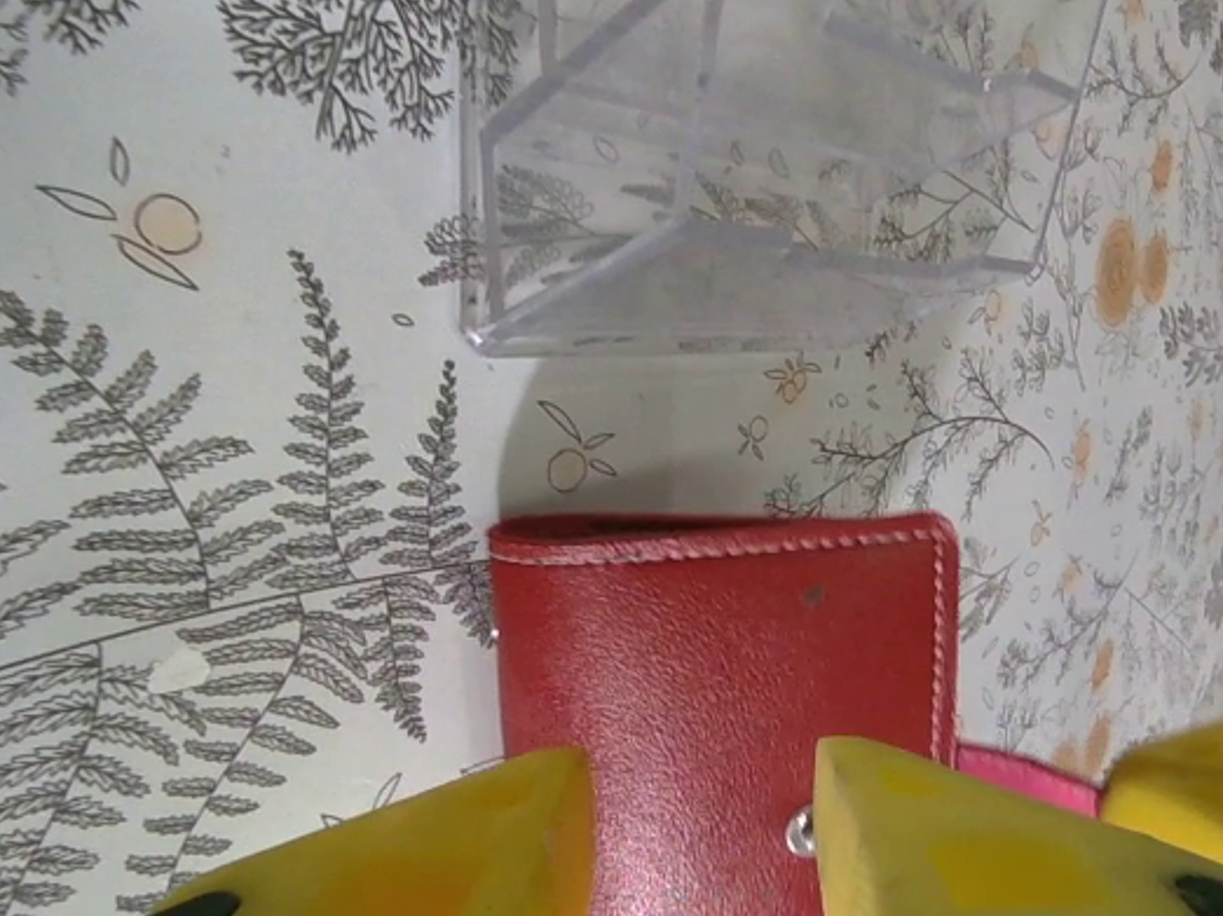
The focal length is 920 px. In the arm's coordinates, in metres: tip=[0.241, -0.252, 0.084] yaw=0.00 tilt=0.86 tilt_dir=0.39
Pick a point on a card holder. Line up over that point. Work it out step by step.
Card holder: at (727, 687)
Going straight down, the gripper lands at: (374, 633)
Offset right in the picture ≈ 0.037 m
Offset up in the picture ≈ -0.010 m
Picture right, in the arm's axes = (cos(yaw), sin(yaw)) = (cos(0.00), sin(0.00)) = (1.000, 0.000)
Picture up, in the arm's axes = (-sin(yaw), cos(yaw)) = (0.000, 1.000)
Move = offset right * picture right + offset up * picture up = 0.037 * (1.000, 0.000) + (-0.010) * (0.000, 1.000) = (0.037, -0.010) m
Target = tip + move = (0.241, -0.252) + (0.037, -0.010) = (0.278, -0.262) m
Length of the move = sqrt(0.037^2 + (-0.010)^2) = 0.038 m
Lined up before the move (within 0.02 m)? 0.038 >= 0.02, so no
